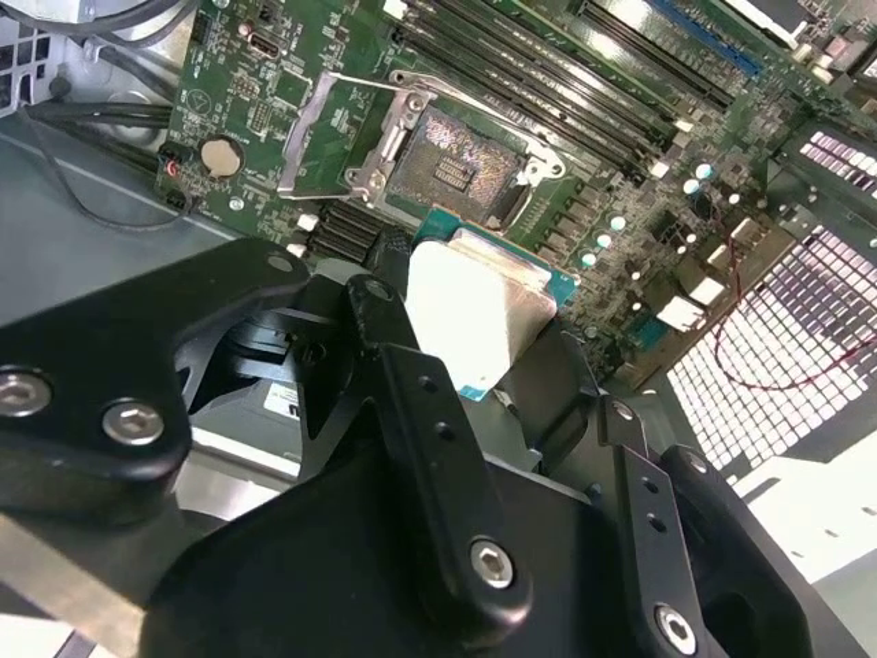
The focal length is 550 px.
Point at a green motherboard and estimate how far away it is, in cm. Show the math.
Pixel: (607, 133)
Opposite edges: (158, 190), (765, 190)
Size in the image = 765 − 158 = 607 px
True size ≈ 33.3 cm
Depth = focal length × true size / size in the image = 550 × 33.3 / 607 = 30.2 cm
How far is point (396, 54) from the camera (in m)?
0.260
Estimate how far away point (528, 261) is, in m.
0.140
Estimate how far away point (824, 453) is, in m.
0.208
